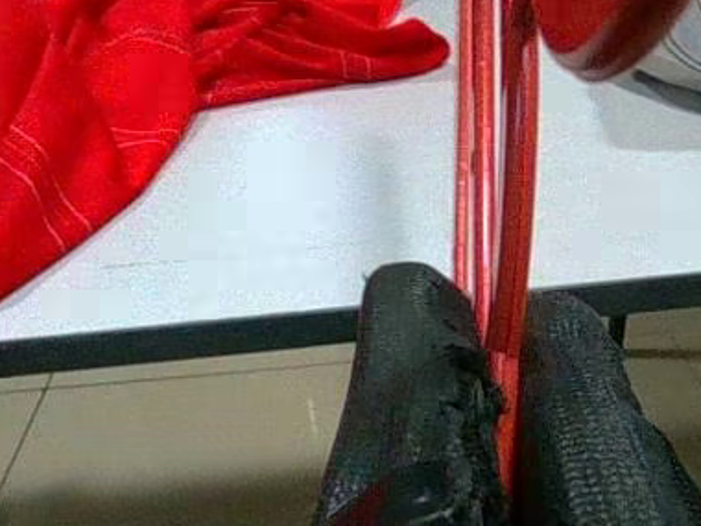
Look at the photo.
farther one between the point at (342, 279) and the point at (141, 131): The point at (141, 131).
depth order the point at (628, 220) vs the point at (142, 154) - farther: The point at (142, 154).
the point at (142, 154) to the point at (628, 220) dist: 0.224 meters.
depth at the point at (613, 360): 0.075 meters.
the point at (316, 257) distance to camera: 0.296 meters.
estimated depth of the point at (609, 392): 0.069 meters.
